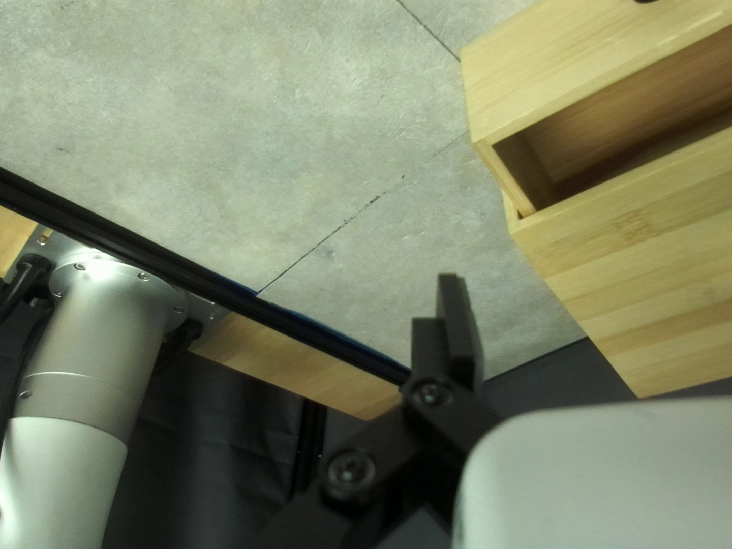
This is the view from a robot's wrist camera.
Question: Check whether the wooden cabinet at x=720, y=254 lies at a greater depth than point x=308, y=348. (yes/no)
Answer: no

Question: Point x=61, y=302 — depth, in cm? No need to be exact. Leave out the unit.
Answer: 51

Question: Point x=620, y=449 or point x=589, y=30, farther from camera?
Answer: point x=589, y=30

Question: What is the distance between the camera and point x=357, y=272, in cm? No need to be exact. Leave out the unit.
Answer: 52

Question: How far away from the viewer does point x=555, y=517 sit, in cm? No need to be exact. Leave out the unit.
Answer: 7

